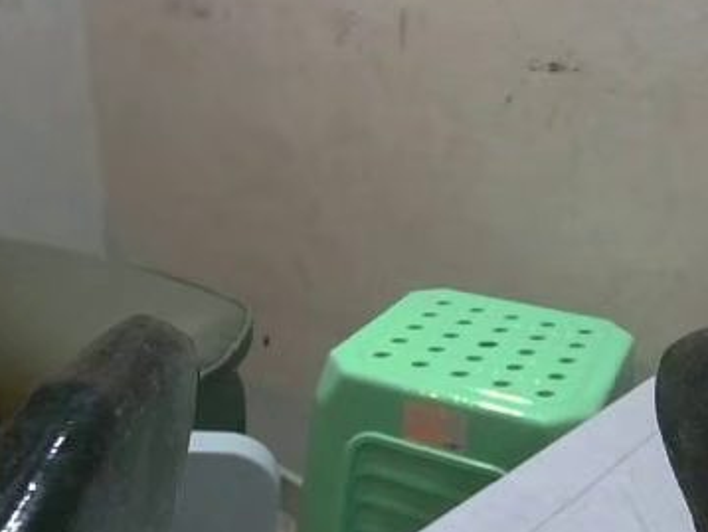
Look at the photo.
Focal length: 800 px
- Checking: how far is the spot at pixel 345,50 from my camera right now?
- Its depth is about 1.092 meters.
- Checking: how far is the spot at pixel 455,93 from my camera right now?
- Its depth is about 0.988 meters.
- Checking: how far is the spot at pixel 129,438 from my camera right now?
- Its depth is about 0.075 meters.
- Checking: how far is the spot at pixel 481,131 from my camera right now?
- Its depth is about 0.976 meters.
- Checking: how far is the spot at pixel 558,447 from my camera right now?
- Its depth is about 0.316 meters.
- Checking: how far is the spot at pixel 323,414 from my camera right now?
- Its depth is about 0.766 meters.
